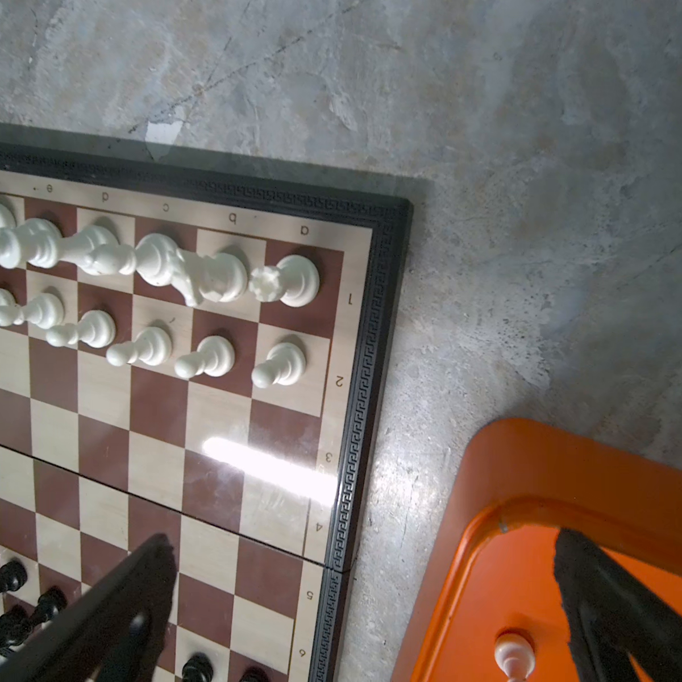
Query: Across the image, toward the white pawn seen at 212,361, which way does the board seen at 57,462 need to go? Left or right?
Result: Right
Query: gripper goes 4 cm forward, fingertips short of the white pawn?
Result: Yes
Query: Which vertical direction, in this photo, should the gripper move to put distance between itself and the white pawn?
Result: Down
